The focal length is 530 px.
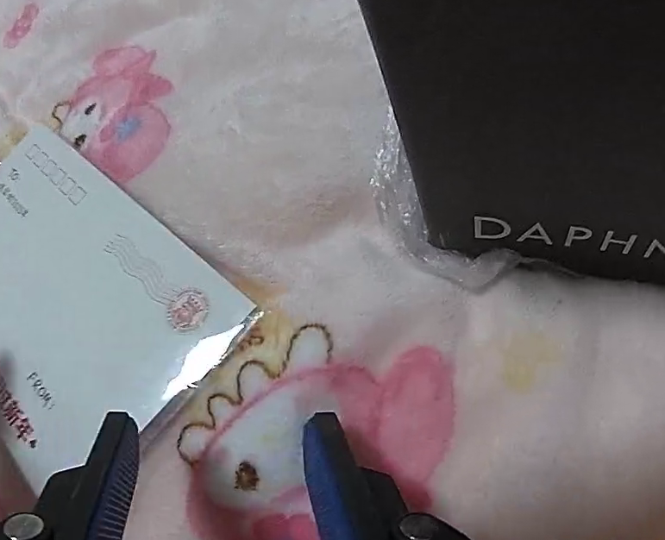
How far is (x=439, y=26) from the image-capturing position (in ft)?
0.247

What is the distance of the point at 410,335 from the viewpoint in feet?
0.450

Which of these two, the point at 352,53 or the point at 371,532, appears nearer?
the point at 371,532

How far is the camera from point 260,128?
171 mm

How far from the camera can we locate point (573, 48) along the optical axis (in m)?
0.072

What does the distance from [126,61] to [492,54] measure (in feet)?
0.590

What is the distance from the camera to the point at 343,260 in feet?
0.488

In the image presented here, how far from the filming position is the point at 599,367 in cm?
12.5

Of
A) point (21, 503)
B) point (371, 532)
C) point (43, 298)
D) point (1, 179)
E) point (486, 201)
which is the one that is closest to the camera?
point (371, 532)

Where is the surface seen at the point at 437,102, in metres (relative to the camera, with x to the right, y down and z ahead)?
(0.020, -0.030, 0.094)

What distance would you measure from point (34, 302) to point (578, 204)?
175 mm

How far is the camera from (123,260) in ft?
0.547

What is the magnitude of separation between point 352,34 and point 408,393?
0.124 metres

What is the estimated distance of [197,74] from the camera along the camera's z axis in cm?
19.0

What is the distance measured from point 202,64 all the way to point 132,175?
0.052 metres

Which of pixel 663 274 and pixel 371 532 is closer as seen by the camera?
pixel 371 532

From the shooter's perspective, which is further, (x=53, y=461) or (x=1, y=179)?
(x=1, y=179)

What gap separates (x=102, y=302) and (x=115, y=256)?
0.054 feet

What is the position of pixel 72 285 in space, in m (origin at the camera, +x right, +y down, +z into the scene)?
(-0.089, 0.005, 0.168)

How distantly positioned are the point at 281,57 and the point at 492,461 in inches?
5.81

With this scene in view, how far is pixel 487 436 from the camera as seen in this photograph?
12.4cm

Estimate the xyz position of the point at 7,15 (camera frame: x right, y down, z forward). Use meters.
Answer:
(-0.192, -0.163, 0.258)

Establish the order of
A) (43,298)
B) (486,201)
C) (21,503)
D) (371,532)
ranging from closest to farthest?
(371,532)
(486,201)
(21,503)
(43,298)
